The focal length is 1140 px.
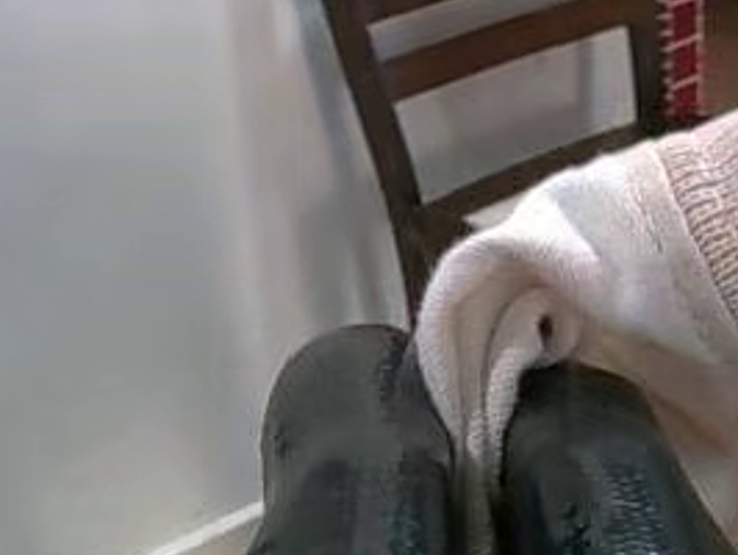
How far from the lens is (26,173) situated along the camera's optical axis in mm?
976

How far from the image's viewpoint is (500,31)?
3.546 feet

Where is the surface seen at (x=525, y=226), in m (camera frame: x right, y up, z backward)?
(0.011, 0.004, -0.080)

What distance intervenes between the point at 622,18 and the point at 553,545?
44.79 inches

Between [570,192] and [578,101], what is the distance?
1.208 m

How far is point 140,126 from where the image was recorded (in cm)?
101.7

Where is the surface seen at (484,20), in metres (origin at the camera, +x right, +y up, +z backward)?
(0.114, 0.255, -1.123)

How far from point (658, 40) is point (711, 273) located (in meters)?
1.244

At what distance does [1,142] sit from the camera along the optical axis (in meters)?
0.958

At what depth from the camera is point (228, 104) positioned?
1.055 m

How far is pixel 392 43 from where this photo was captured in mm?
1071

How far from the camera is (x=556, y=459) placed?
0.072 m

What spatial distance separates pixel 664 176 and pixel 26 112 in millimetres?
944

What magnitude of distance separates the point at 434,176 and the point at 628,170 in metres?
1.114

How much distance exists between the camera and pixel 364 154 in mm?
1148

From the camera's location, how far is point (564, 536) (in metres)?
0.066

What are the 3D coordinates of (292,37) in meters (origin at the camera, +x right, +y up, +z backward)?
(-0.074, 0.226, -1.069)

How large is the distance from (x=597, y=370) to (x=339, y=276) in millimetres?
1096
